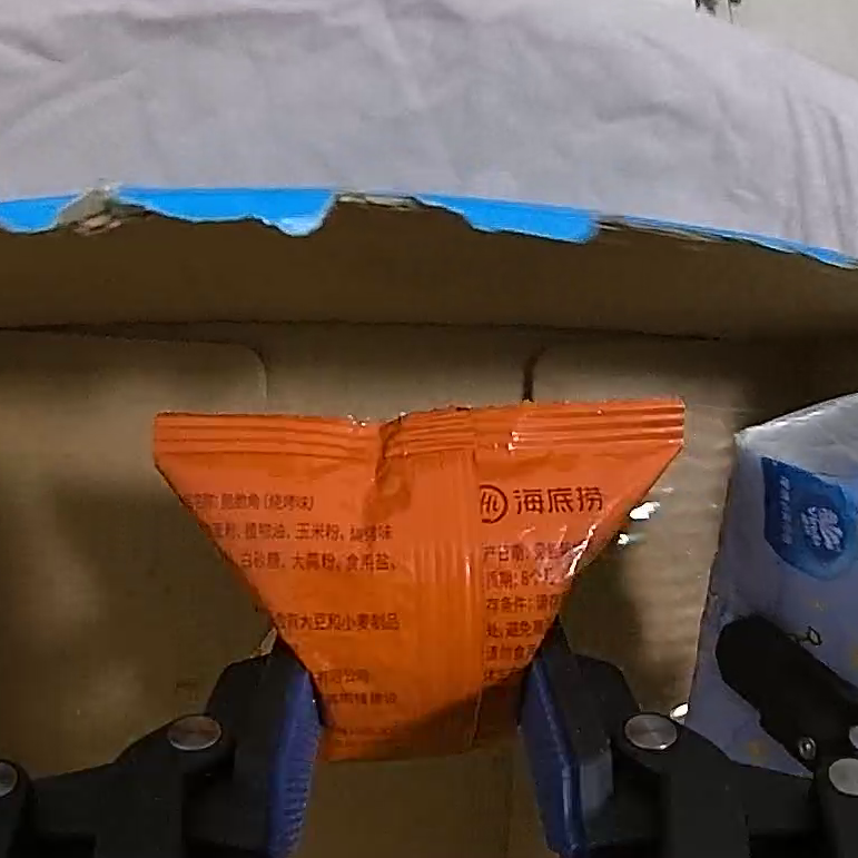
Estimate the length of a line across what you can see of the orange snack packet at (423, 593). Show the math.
True size ≈ 5.1 cm
Edges: (418, 412), (429, 751)
Size in the image = √((429 - 418)² + (751 - 412)²) = 339 px
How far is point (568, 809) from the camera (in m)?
0.07
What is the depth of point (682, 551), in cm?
22.5
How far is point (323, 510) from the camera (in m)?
0.09
